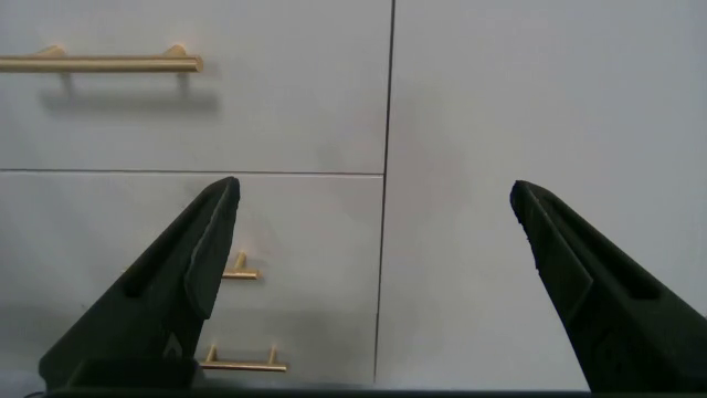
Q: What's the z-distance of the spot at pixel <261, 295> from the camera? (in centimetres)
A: 46.5 cm
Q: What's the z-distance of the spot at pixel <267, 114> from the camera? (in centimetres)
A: 29.4 cm
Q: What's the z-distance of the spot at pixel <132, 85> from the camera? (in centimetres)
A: 27.9 cm
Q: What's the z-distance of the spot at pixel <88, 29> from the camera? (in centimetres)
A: 25.1 cm
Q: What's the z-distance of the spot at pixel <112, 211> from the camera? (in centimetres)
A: 36.9 cm
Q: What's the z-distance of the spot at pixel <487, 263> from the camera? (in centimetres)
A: 41.6 cm
